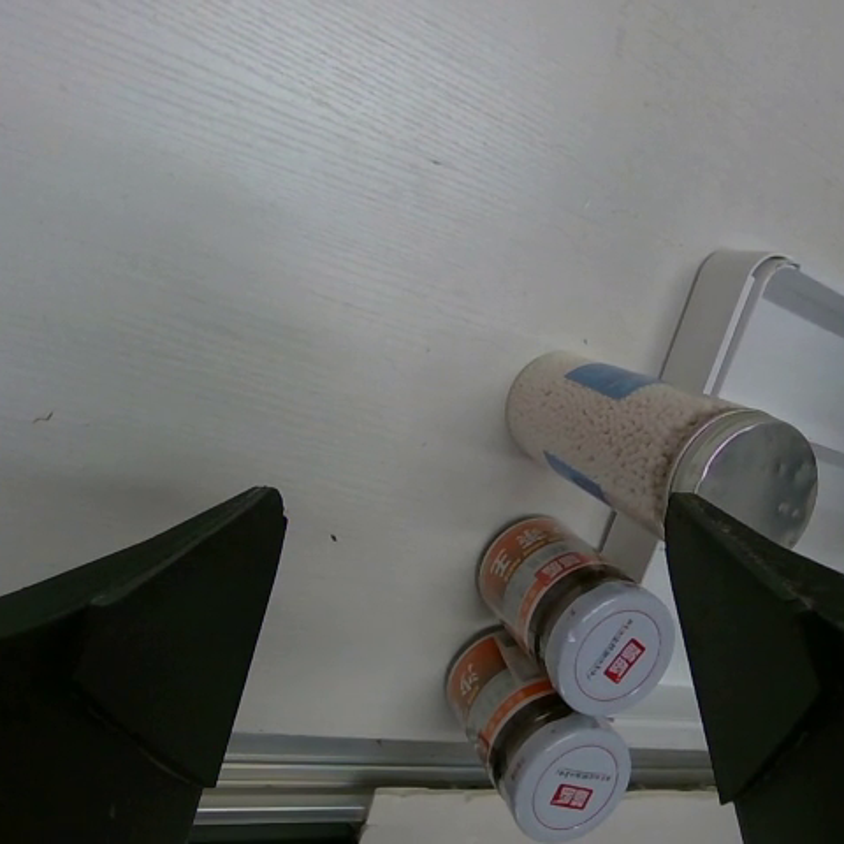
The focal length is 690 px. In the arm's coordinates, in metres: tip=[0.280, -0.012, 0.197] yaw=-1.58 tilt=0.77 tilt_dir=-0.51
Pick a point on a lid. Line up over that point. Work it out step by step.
Lid: at (611, 640)
Going straight down, the gripper lands at: (313, 379)
Error right in the picture ≈ 0.104 m
Error up in the picture ≈ -0.107 m
Picture right, in the arm's axes = (cos(yaw), sin(yaw)) = (cos(-1.58), sin(-1.58)) = (-0.009, -1.000)
Picture up, in the arm's axes = (-sin(yaw), cos(yaw)) = (1.000, -0.009)
Move = error right × picture right + error up × picture up = 0.104 × (-0.009, -1.000) + (-0.107) × (1.000, -0.009) = (-0.108, -0.103) m
New position = tip + move = (0.280, -0.012) + (-0.108, -0.103) = (0.172, -0.115) m
Distance to move = √((-0.108)² + (-0.103)²) = 0.149 m
Lined up before moving (within 0.02 m)? 0.149 ≥ 0.02, so no
